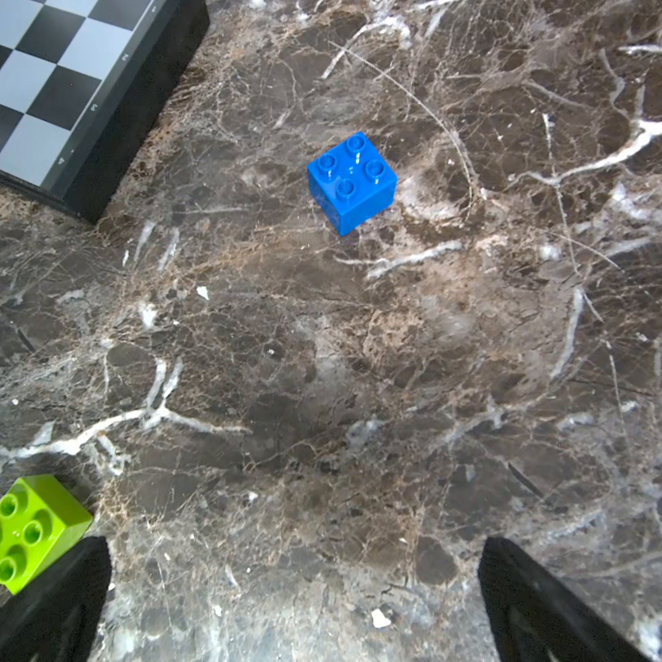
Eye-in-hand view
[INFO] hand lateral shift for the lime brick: left: 10.5 cm
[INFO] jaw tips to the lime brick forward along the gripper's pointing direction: 4.2 cm
